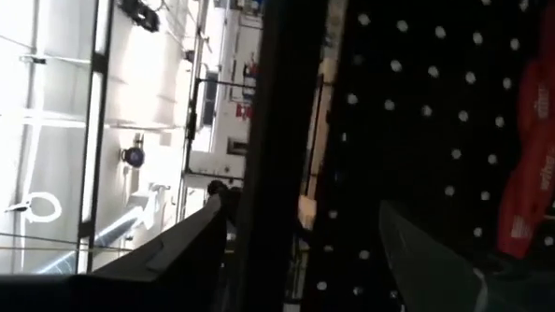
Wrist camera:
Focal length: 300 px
I want to know how far point column 100, row 163 is from the camera.
=> 3.16 meters
What's the range from the camera to point column 44, row 134?
=> 2.69 meters
Compare the depth of point column 179, row 29 and point column 334, row 66. Which is farther?
=> Point column 179, row 29
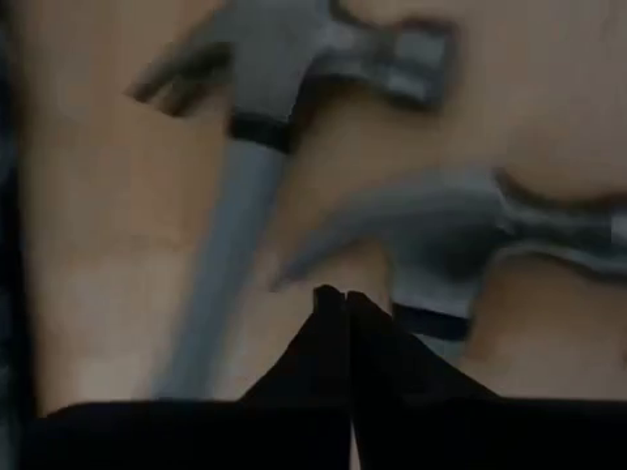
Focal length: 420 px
I want to know how far point column 12, row 379 is from the camera.
=> 0.25 meters
What's the range from the camera to point column 336, row 81?
=> 0.14 meters
Compare the depth of point column 567, row 270 and point column 401, row 355. Which is farther?
=> Point column 567, row 270
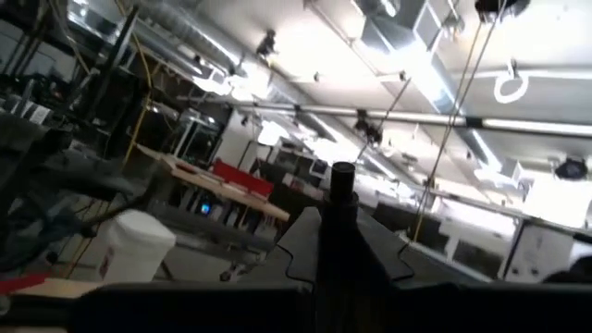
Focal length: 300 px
I want to know how far point column 160, row 126 is from the camera.
=> 4.33 meters
What's the range from the camera to point column 279, row 261?
=> 0.07 meters
Compare the depth of point column 466, row 24 and point column 289, row 142. Which is farther?
=> Point column 289, row 142
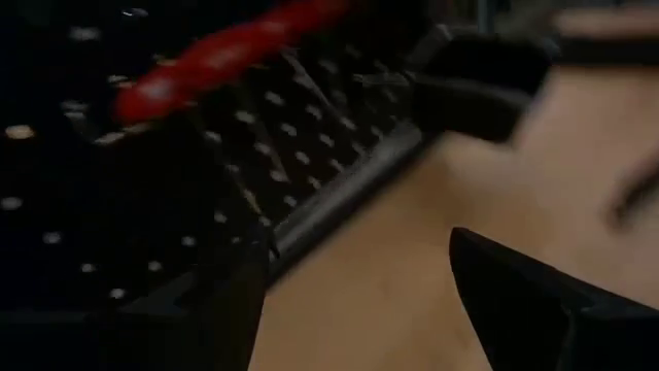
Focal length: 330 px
I want to know how far point column 206, row 223 is from the camera.
=> 0.29 meters
What's the range from the camera to point column 243, row 212?
=> 0.31 meters
Compare the depth of point column 366, row 145 and point column 332, row 47. Which is farther?
=> Point column 366, row 145
